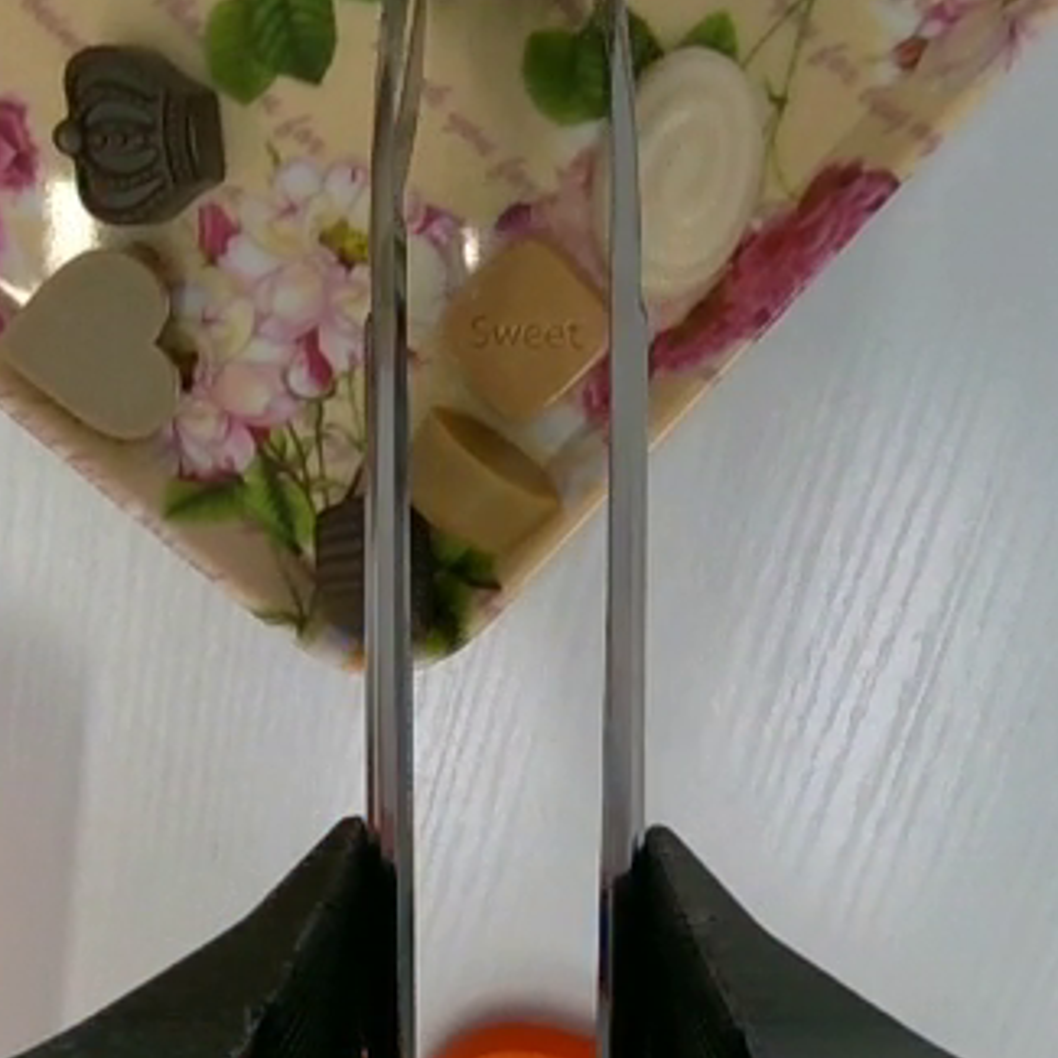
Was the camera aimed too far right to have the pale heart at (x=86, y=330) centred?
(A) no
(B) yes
B
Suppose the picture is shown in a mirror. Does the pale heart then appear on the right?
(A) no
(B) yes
B
